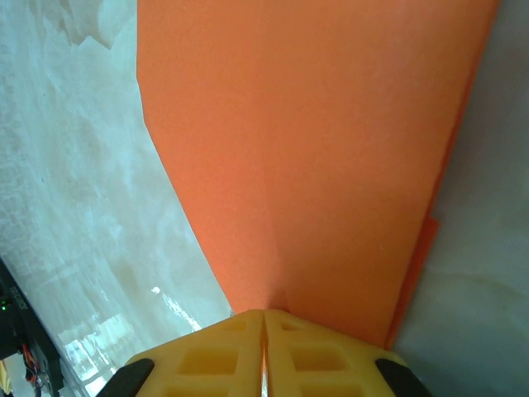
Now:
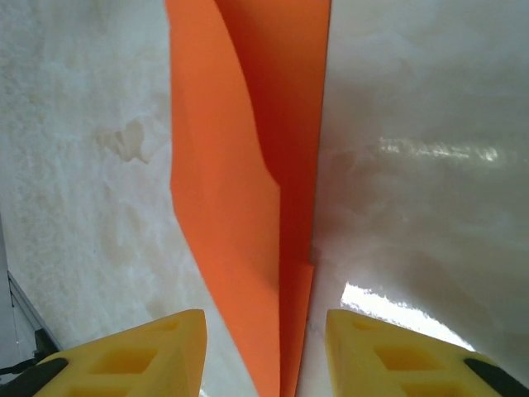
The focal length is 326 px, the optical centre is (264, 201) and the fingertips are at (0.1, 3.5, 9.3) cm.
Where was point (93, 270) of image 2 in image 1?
[43, 204]
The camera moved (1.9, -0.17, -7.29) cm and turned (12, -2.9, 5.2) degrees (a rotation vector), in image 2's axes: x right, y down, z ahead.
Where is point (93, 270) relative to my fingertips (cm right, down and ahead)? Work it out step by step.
Same point in image 1: (43, 204)
Lens distortion: small
Corrected for the turn = (43, 204) rotated by (-12, 2.9, -5.2) degrees = (64, 292)
Parallax in x = 64 - 93 = -29 px
Pixels from centre = 64 - 264 = -200 px
Depth = (focal length × move right - pixels from centre × move ahead) / parallax = (326 × 1.9 - (-200) × (-7.29)) / (-29) = (619.4 - 1458) / (-29) = -838.6 / (-29) = 28.9 cm
Right of the camera ≈ -15.3 cm
Down from the camera ≈ 6.2 cm
Offset = (right, down, depth) - fingertips = (-15.3, 6.2, 28.9) - (0.1, 3.5, 9.3) = (-15.4, 2.7, 19.6) cm
Would the fingertips close on that exact spot? no
